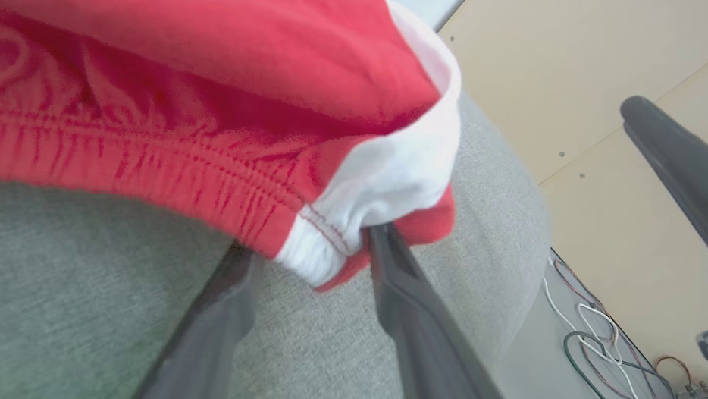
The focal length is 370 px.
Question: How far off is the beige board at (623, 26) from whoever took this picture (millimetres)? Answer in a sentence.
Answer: The camera sees the beige board at (623, 26) at a depth of 934 millimetres.

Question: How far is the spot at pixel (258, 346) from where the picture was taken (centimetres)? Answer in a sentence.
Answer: Along the camera's viewing axis, the spot at pixel (258, 346) is 11.7 centimetres out.

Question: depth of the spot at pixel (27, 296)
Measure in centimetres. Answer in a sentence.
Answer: The spot at pixel (27, 296) sits 7.7 centimetres from the camera.

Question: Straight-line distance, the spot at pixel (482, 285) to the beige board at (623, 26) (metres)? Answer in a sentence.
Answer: The distance of the spot at pixel (482, 285) from the beige board at (623, 26) is about 0.994 metres.

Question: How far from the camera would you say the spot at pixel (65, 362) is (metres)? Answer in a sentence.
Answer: Relative to the camera, the spot at pixel (65, 362) sits at a depth of 0.077 metres.

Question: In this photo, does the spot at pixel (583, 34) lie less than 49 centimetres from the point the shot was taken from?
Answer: No

